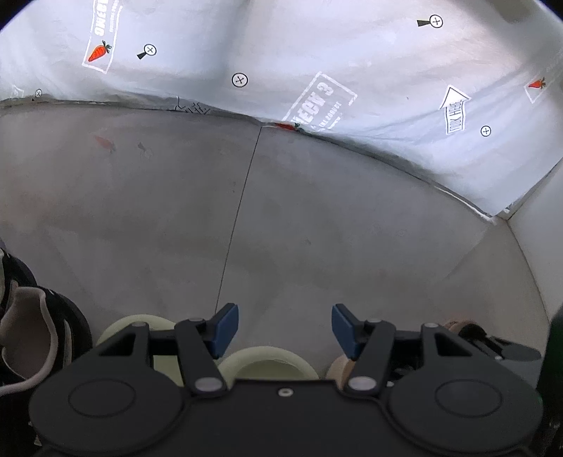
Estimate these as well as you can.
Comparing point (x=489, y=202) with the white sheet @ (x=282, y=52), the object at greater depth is point (x=489, y=202).
